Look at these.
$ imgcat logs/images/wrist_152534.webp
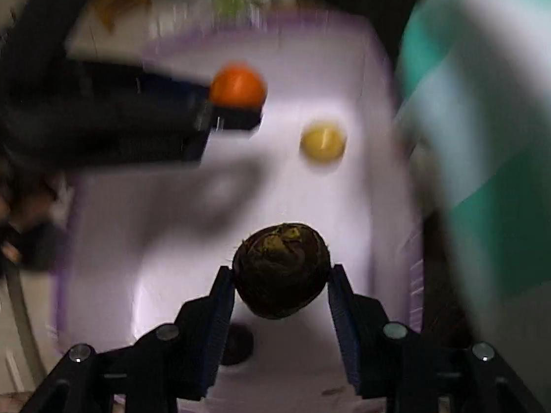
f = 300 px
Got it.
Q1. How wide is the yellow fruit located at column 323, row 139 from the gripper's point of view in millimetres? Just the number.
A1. 49

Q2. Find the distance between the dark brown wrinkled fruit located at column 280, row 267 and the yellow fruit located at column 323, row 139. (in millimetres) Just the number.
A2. 214

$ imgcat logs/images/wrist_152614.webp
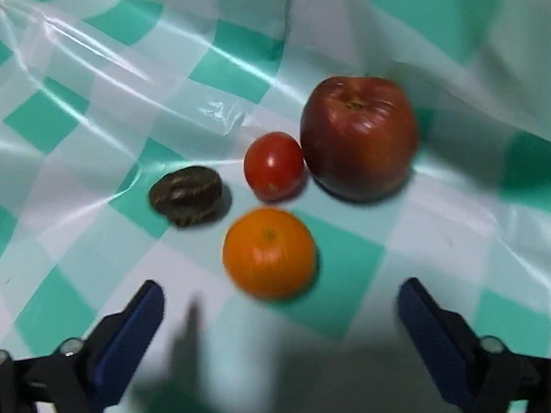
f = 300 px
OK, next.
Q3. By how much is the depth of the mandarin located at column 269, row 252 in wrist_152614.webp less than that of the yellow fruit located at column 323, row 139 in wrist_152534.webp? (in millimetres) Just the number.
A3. 179

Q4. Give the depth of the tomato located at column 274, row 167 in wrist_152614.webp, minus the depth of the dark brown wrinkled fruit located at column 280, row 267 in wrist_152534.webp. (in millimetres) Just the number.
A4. 48

